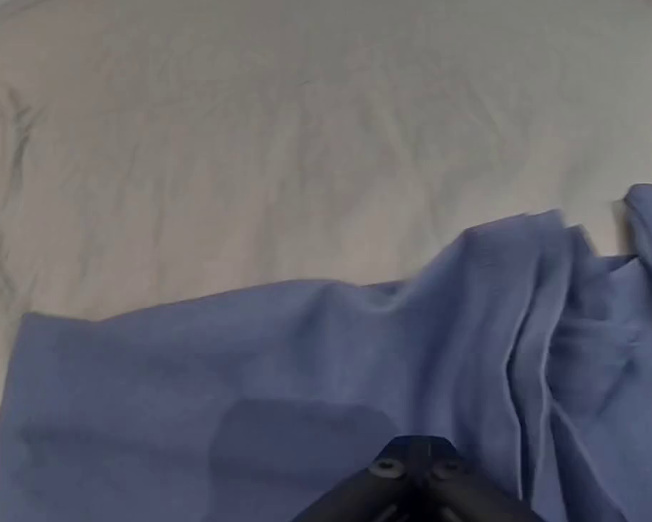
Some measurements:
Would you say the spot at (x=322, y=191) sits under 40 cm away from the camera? Yes.
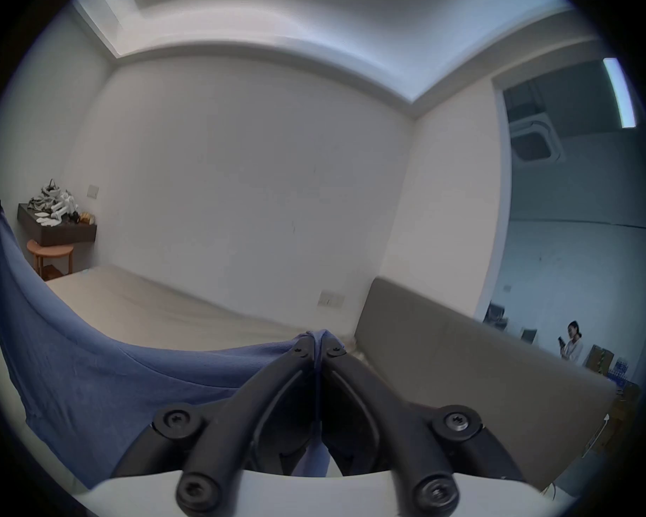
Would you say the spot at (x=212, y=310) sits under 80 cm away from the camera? No.
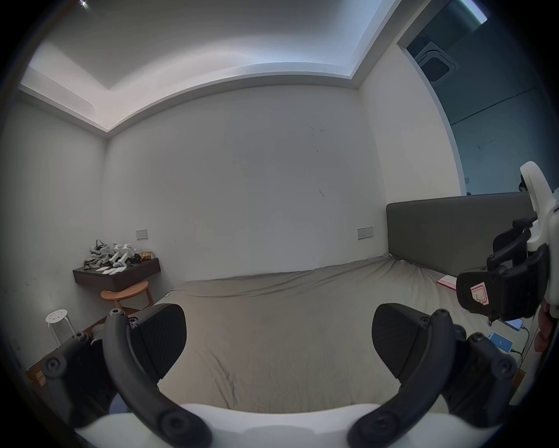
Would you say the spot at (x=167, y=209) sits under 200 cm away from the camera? Yes.
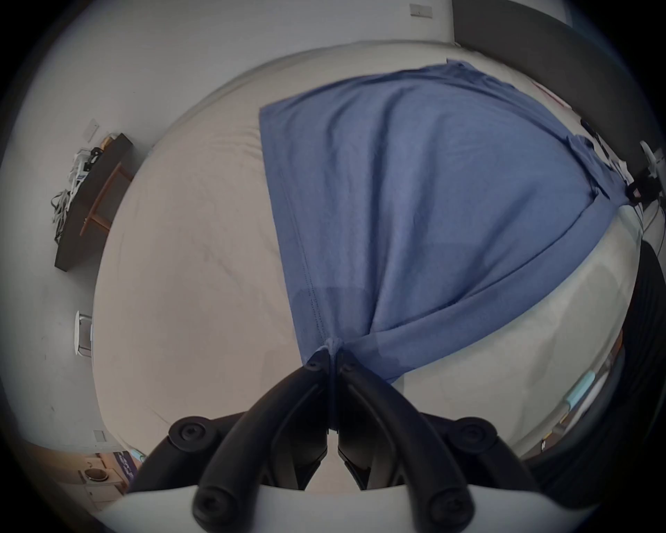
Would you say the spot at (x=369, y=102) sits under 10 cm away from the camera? No.
